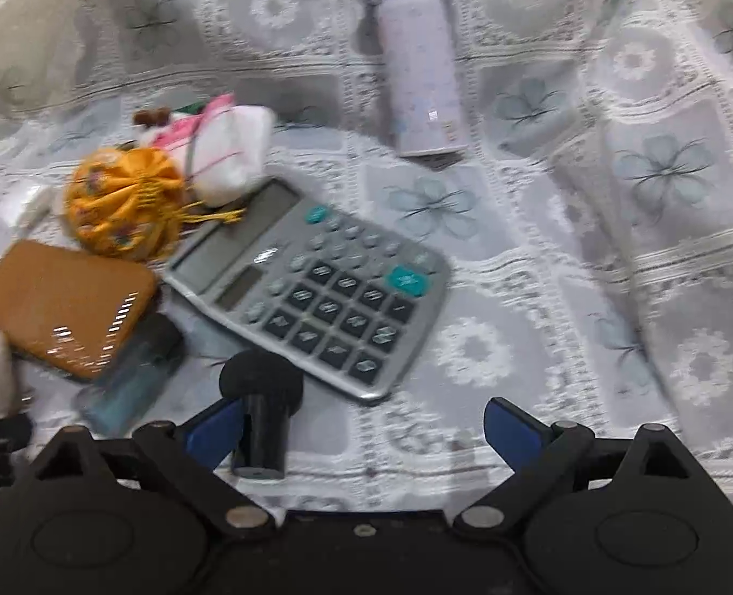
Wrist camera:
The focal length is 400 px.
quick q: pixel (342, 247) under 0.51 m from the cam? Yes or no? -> yes
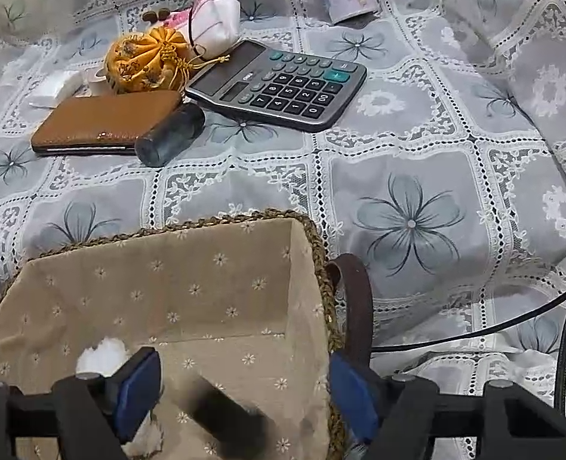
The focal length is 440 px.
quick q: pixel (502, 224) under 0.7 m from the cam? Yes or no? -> yes
